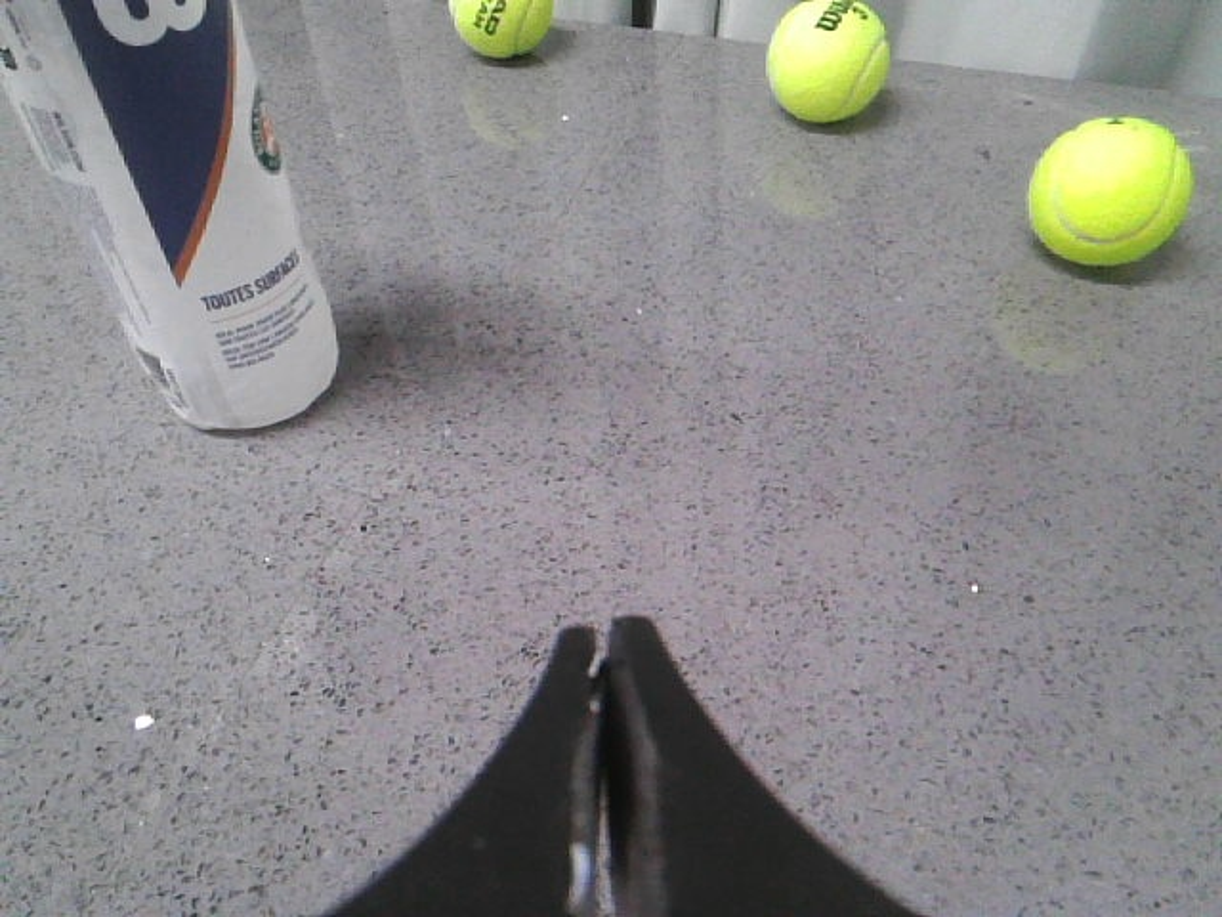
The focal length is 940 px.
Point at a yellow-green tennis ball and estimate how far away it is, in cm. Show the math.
Location: (829, 52)
Opposite edges: (768, 61), (888, 61)
Apparent size = 888 − 768 = 120 px
Physical size ≈ 6.5 cm
Distance from the camera = focal length × physical size / apparent size = 940 × 6.5 / 120 = 50.9 cm
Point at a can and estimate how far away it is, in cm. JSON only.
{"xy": [138, 100], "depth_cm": 27.5}
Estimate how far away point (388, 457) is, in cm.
36.9
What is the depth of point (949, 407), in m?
0.384
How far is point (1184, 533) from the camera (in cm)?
33.6
